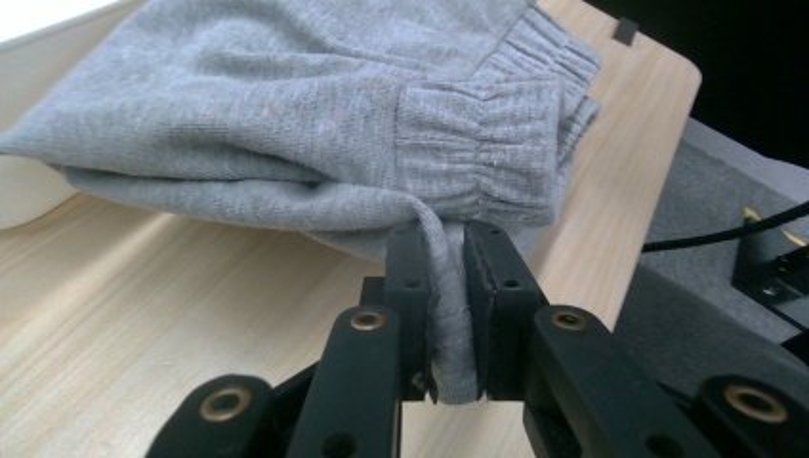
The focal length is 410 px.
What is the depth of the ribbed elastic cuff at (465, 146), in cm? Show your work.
Real size ~ 4.7 cm
Endpoints: (395, 144), (555, 150)
Apparent size = sqrt((555 - 395)**2 + (150 - 144)**2) = 160 px
Depth = focal length * real size / apparent size = 410 * 4.7 / 160 = 12.0 cm
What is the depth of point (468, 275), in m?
0.098
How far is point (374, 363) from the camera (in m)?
0.061
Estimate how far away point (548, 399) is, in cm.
7.0
